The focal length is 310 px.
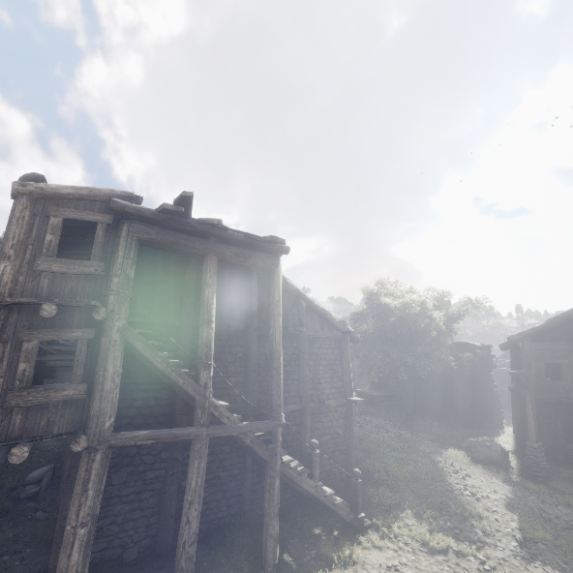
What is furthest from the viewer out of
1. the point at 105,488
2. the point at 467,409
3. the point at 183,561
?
the point at 467,409

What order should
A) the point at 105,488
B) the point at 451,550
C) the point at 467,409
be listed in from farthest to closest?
1. the point at 467,409
2. the point at 451,550
3. the point at 105,488

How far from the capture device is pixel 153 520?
29.5 ft

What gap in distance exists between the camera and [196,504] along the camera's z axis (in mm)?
7585

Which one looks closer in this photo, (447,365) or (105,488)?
(105,488)

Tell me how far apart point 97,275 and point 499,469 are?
1958 cm

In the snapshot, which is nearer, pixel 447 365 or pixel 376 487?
pixel 376 487

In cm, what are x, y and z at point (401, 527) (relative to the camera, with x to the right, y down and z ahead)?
(396, 835, 1078)

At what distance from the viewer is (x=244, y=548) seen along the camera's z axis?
9363 mm

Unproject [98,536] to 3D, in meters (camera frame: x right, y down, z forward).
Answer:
(-4.99, 6.63, 8.21)

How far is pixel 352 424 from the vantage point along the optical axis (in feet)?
44.4

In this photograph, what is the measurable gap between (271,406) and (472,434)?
19.9m

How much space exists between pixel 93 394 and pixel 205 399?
258cm

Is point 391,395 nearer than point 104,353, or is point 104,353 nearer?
point 104,353

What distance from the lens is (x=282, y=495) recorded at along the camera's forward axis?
37.1 feet

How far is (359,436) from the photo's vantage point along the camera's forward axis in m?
19.1

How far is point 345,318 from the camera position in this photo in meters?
51.6

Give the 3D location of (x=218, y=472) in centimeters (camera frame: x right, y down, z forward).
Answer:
(-225, 614, 1021)

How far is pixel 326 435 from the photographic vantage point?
12.8m

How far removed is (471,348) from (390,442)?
488 inches

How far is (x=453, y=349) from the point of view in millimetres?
25653

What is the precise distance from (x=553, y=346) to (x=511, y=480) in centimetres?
786

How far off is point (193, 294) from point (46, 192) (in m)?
4.85
